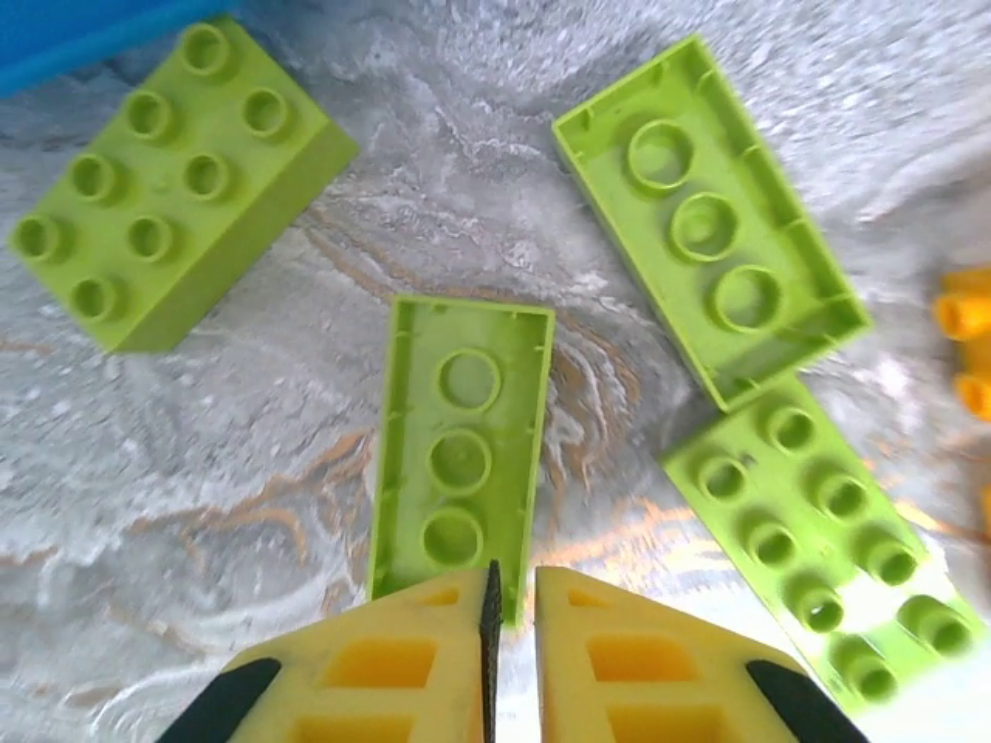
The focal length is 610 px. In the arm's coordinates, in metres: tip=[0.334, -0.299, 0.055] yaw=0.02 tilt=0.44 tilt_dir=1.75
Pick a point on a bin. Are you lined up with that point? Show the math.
Bin: pixel (85, 34)
Spot straight below the gripper: (522, 549)
Error right in the image: about -0.076 m
Error up in the image: about 0.096 m
Image right, in the arm's axes = (cos(yaw), sin(yaw)) = (cos(0.02), sin(0.02)) = (1.000, 0.020)
Image up, in the arm's axes = (-sin(yaw), cos(yaw)) = (-0.020, 1.000)
Move = error right * image right + error up * image up = -0.076 * (1.000, 0.020) + 0.096 * (-0.020, 1.000) = (-0.078, 0.094) m
Target = tip + move = (0.334, -0.299) + (-0.078, 0.094) = (0.256, -0.205) m
Distance to move = sqrt((-0.078)^2 + 0.094^2) = 0.122 m
Lined up (within 0.02 m)? 0.122 >= 0.02, so no
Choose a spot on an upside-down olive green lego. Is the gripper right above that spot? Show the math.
Upside-down olive green lego: pixel (462, 435)
Spot straight below the gripper: (522, 549)
Error right in the image: about -0.011 m
Error up in the image: about 0.022 m
Image right, in the arm's axes = (cos(yaw), sin(yaw)) = (cos(0.02), sin(0.02)) = (1.000, 0.020)
Image up, in the arm's axes = (-sin(yaw), cos(yaw)) = (-0.020, 1.000)
Move = error right * image right + error up * image up = -0.011 * (1.000, 0.020) + 0.022 * (-0.020, 1.000) = (-0.011, 0.022) m
Target = tip + move = (0.334, -0.299) + (-0.011, 0.022) = (0.323, -0.277) m
Distance to move = sqrt((-0.011)^2 + 0.022^2) = 0.025 m
Lined up (within 0.02 m)? 0.025 >= 0.02, so no
